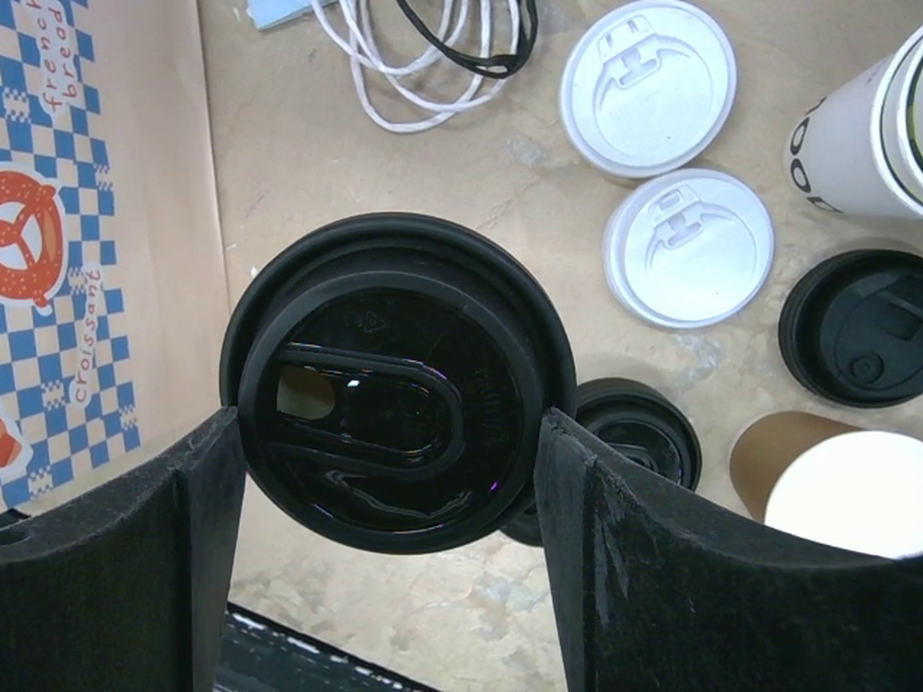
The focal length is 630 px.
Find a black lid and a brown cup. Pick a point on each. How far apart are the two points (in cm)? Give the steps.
Black lid: at (873, 327), depth ~ 33.3 cm
Brown cup: at (775, 440), depth ~ 32.7 cm
Gap in the image plane ~ 8.3 cm
Depth gap = 33.3 - 32.7 = 0.6 cm
Total distance = sqrt(gap in the image plane**2 + depth gap**2) = sqrt(8.3**2 + 0.6**2) = 8.3 cm
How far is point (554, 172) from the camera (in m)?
0.368
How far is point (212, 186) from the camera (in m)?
0.396
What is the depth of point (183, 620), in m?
0.098
